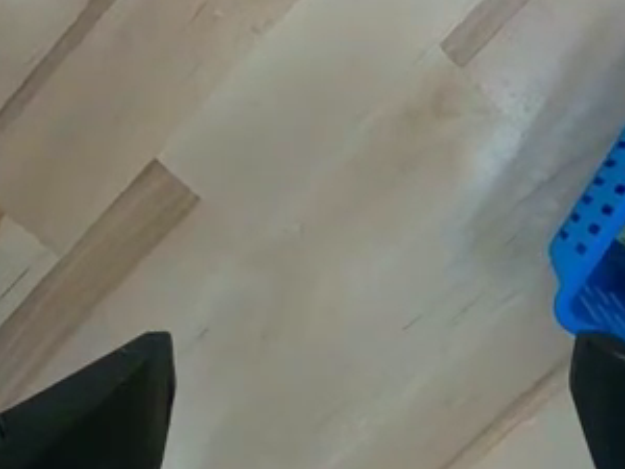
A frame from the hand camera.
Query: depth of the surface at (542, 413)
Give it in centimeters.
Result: The camera is 26.5 centimetres from the surface at (542, 413).
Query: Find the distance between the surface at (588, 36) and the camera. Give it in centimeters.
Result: 23.1 centimetres, roughly.
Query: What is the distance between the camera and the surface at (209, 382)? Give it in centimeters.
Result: It's roughly 26.2 centimetres from the lens.
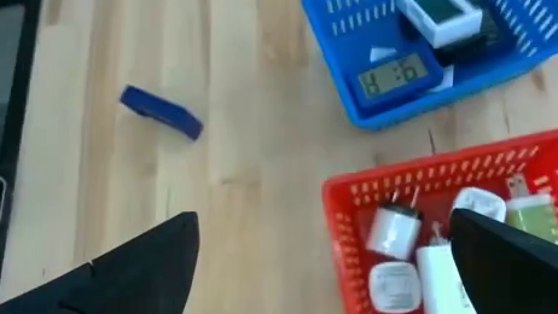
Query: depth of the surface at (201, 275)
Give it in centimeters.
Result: The camera is 30.0 centimetres from the surface at (201, 275).
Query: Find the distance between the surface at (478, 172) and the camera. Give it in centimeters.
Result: 24.1 centimetres, roughly.
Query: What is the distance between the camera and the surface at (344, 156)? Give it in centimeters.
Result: It's roughly 29.7 centimetres from the lens.
